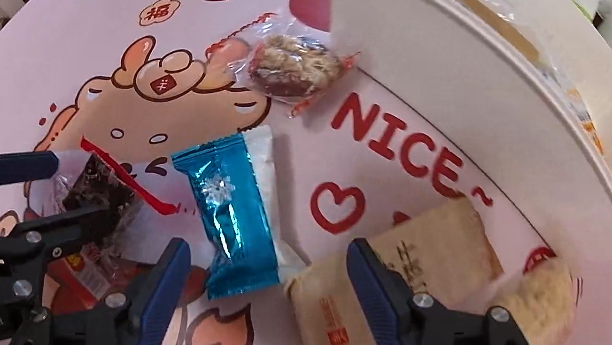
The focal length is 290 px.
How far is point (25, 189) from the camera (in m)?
0.156
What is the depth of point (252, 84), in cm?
17.9
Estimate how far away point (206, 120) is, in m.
0.170
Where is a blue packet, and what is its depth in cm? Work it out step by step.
Pixel: (232, 171)
Edges: (219, 139), (259, 288)
Size in the image = sqrt((259 - 219)^2 + (288 - 139)^2) = 154 px
Real size: about 7.4 cm
Distance = focal length * real size / size in the image = 290 * 7.4 / 154 = 13.9 cm
